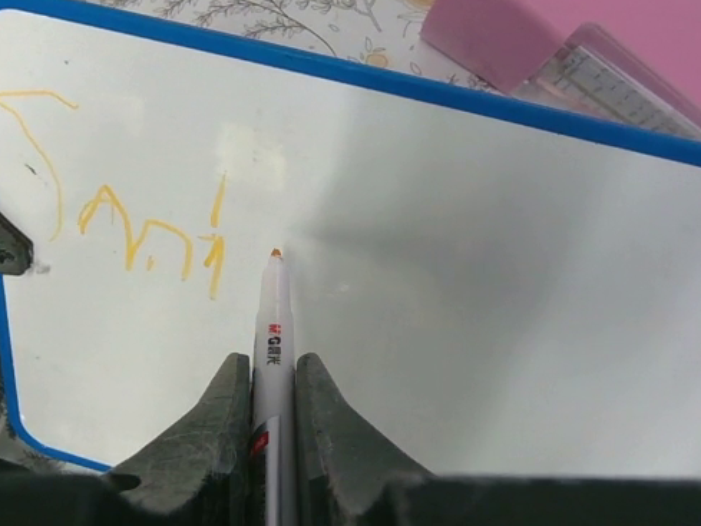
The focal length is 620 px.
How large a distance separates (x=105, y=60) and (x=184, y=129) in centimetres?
3.0

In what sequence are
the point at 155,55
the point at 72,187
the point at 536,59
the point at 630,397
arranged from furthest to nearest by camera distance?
the point at 536,59, the point at 630,397, the point at 72,187, the point at 155,55

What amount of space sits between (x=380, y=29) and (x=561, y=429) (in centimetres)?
26.8

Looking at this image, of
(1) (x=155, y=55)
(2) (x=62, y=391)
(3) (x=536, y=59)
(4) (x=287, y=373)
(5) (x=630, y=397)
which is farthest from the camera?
(3) (x=536, y=59)

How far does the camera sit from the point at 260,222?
0.662 ft

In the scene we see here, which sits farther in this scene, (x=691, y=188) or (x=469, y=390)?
(x=469, y=390)

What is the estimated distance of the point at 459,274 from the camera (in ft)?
0.670

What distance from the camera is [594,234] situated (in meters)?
0.192

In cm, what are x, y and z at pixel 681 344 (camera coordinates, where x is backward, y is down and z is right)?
(-20.9, 2.6, 10.5)

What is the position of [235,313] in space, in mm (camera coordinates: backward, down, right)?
(-223, 18, -42)

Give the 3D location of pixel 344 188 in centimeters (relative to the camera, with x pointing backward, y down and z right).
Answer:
(-19.2, -2.3, -0.2)

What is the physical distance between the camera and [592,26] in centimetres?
31.3

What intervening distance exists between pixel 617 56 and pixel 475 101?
0.601ft

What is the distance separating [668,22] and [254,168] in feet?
0.784

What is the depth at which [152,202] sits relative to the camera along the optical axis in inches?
7.97

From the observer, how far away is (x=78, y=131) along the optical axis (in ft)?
0.627

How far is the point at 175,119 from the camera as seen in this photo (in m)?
0.185

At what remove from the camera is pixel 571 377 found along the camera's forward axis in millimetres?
221

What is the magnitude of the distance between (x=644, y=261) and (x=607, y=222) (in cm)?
1.8

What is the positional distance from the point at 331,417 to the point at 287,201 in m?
0.106

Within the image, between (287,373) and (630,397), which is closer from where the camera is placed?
(287,373)

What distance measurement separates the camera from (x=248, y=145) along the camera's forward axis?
18.8 cm

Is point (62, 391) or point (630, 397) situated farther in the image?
point (62, 391)
